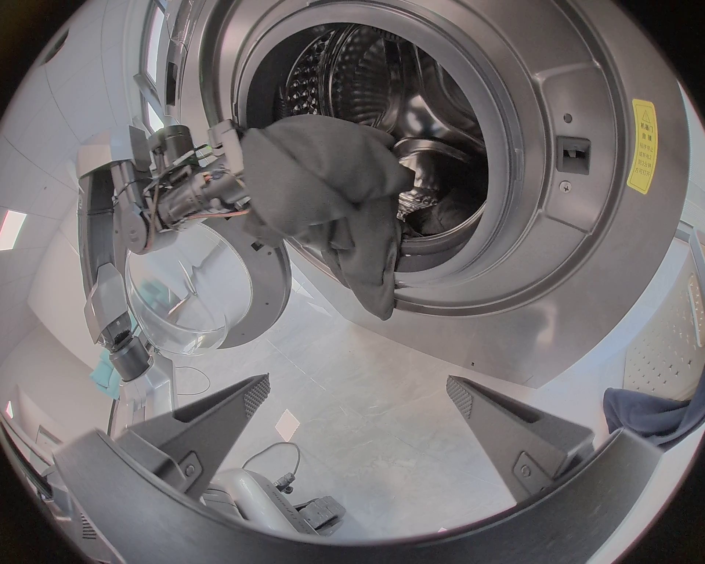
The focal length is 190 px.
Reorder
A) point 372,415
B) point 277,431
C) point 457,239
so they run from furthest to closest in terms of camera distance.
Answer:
point 277,431
point 372,415
point 457,239

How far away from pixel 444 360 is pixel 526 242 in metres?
0.40

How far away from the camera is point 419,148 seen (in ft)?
1.15

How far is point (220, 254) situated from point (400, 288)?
0.32 m

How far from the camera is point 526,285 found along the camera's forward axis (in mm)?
143

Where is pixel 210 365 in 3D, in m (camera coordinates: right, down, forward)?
(-0.838, 0.499, 0.909)

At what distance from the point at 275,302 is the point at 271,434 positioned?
483 millimetres

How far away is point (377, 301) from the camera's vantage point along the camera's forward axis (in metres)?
0.28

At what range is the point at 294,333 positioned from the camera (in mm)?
764

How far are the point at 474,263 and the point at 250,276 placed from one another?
0.38 metres

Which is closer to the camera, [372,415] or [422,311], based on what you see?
[422,311]

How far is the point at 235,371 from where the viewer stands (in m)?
0.78

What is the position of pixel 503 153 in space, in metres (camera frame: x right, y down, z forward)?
(0.092, -0.077, 0.083)

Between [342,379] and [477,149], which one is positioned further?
[342,379]

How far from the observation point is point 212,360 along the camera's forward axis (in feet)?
3.06

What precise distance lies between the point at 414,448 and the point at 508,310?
38.4 centimetres

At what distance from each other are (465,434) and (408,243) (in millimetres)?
425

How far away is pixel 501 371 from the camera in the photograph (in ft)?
0.98

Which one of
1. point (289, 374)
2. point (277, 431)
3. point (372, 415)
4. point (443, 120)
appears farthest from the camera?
point (289, 374)

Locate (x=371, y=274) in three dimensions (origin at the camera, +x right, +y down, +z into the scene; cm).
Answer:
(2.6, -1.0, 25.8)

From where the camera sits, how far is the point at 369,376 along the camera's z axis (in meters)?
0.51

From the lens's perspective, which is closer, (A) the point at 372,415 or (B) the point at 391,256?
(B) the point at 391,256

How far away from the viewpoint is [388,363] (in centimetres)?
50.9
